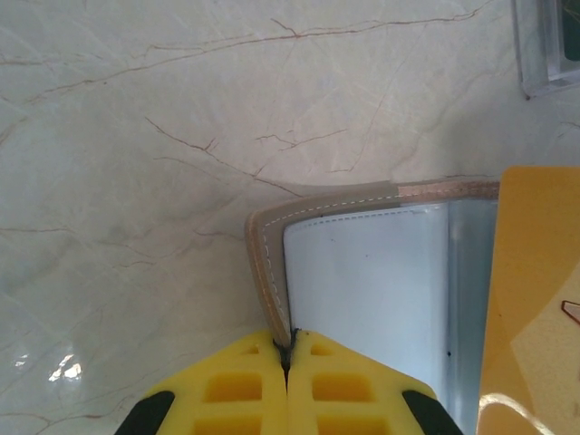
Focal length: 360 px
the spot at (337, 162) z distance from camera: 10.4 centimeters
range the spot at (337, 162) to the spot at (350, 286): 3.7 centimeters
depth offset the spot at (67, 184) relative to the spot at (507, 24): -3.1 centimeters
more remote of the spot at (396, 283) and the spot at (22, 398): The spot at (396, 283)
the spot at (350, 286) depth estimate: 10.7 centimeters
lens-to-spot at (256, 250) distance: 9.9 centimeters
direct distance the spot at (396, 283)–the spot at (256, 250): 4.7 centimeters
